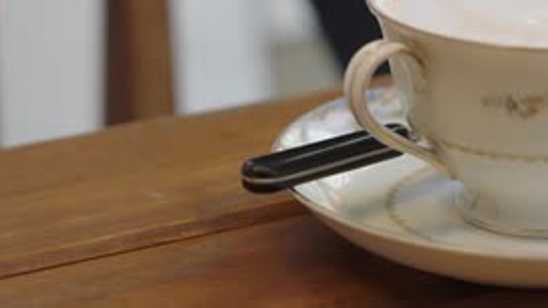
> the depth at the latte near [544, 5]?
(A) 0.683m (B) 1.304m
A
